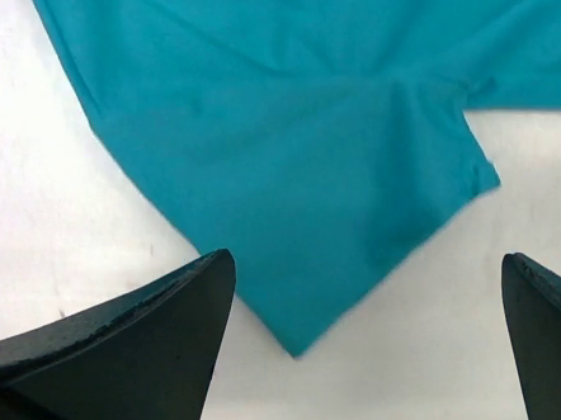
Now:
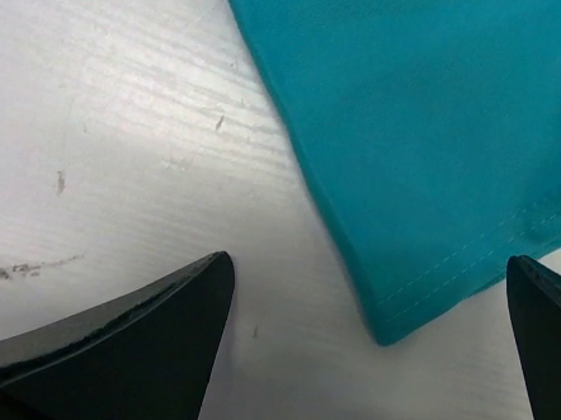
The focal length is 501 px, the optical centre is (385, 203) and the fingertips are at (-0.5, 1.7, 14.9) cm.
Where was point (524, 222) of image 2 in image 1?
[368, 254]
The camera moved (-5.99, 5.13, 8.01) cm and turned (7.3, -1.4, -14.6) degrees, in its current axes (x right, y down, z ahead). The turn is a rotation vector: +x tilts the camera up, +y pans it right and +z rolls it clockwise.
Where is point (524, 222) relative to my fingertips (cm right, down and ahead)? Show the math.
In image 1: (368, 254)
Lens distortion: small
Without the rotation = (368, 254) rotated by (-7.3, 1.4, 14.6) degrees = (359, 314)
Shift in x = 359 - 524 = -165 px
Pixels from centre = 359 - 385 = -26 px
Depth = (focal length * move right - pixels from centre * move ahead) / shift = (501 * (-5.99) - (-26) * 8.01) / (-165) = (-3000.99 - (-208.26)) / (-165) = -2792.73 / (-165) = 16.9 cm
Right of the camera = (x - centre x) * depth / focal length = (524 - 385) * 16.9 / 501 = 4.7 cm
Down from the camera = (y - centre y) * depth / focal length = (222 - 203) * 16.9 / 501 = 0.6 cm
Offset = (right, down, depth) - fingertips = (4.7, 0.6, 16.9) - (-0.5, 1.7, 14.9) = (5.2, -1.1, 2.0) cm
Between the fingers? no
